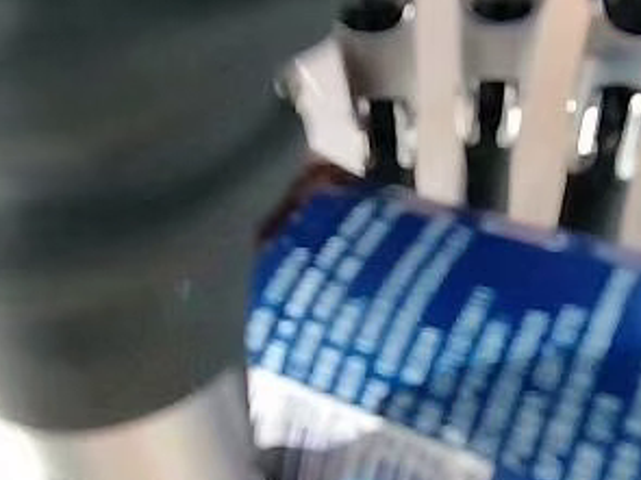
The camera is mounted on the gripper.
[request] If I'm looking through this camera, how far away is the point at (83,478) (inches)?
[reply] 2.9
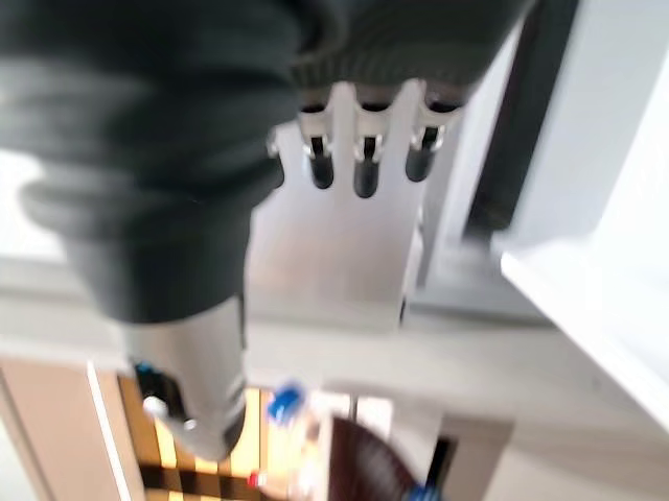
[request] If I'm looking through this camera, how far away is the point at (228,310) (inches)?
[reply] 3.3
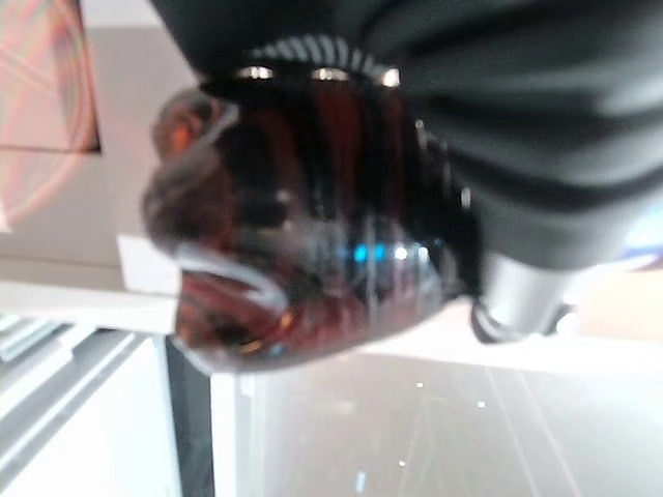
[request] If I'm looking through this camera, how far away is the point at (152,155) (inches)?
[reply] 5.7
